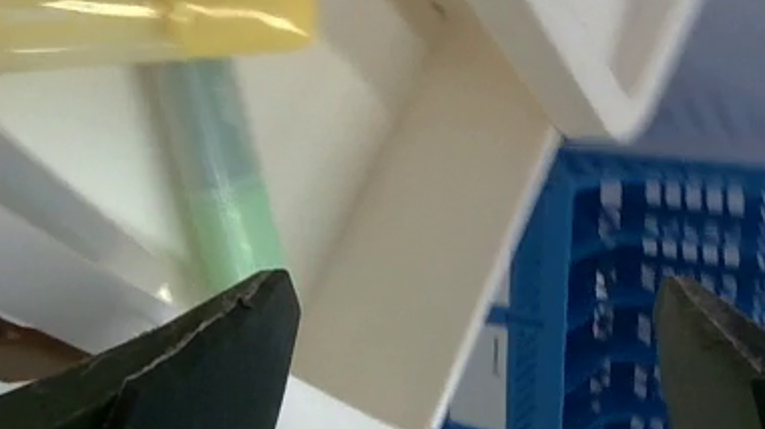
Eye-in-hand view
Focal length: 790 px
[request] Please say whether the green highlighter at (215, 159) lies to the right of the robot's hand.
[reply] no
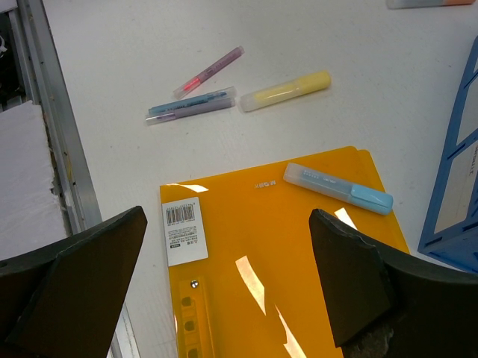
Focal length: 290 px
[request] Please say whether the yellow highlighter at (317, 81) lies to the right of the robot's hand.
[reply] yes
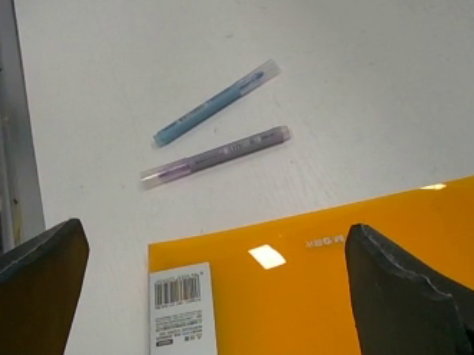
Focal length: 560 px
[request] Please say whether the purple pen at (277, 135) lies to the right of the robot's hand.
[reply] yes
